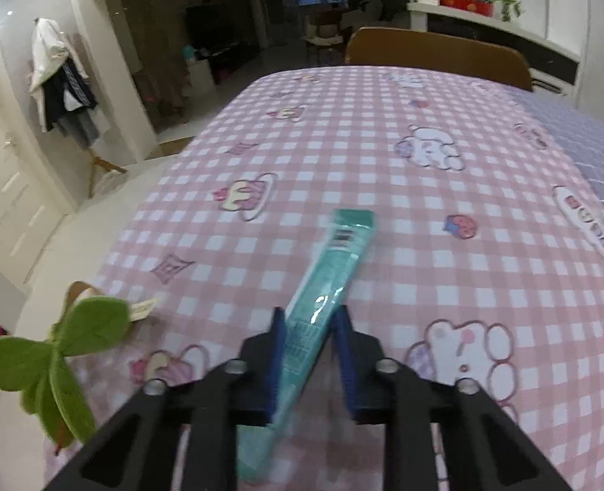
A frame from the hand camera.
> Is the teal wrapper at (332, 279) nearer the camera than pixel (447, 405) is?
No.
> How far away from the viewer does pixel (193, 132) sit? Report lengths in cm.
About 213.1 cm.
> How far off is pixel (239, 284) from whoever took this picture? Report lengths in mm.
About 156 mm.
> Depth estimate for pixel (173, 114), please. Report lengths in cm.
About 240.2 cm.
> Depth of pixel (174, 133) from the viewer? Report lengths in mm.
About 2226 mm.
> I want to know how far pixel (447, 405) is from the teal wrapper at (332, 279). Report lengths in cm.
About 8.7 cm.
